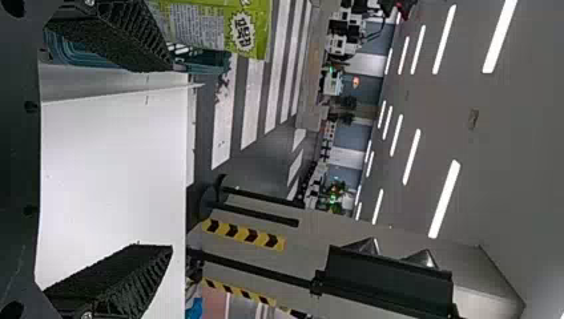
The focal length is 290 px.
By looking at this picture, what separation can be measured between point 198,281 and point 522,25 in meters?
4.167

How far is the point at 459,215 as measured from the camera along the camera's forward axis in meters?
3.496

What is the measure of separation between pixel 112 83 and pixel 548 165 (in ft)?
9.599

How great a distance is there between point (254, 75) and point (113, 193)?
118.19 inches

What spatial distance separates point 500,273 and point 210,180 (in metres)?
2.730

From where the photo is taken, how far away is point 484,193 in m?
3.036

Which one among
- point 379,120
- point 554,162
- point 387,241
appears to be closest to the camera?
point 554,162

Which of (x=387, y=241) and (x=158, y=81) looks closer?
(x=158, y=81)

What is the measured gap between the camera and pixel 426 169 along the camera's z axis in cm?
515.2

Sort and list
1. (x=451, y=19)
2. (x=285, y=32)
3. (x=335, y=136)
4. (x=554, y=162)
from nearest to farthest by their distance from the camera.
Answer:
(x=554, y=162), (x=285, y=32), (x=451, y=19), (x=335, y=136)

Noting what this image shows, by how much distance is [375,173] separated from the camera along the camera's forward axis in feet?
35.029

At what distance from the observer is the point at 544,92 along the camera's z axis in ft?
7.950

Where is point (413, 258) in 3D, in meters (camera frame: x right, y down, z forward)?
(0.824, 0.634, 1.807)

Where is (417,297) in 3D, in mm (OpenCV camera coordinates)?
(766, 791, 1626)

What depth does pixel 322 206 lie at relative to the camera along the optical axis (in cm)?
1085.8

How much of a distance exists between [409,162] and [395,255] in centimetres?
418.8

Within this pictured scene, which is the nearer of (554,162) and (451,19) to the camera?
(554,162)

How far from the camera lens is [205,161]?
2.548 metres

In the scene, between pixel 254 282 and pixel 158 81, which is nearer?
pixel 158 81

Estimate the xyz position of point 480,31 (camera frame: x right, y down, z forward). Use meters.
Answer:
(2.749, -1.761, 3.952)

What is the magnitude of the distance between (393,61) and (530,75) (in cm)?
1058.7

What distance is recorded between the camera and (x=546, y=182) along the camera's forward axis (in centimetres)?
220.8

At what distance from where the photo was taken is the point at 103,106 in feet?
1.458
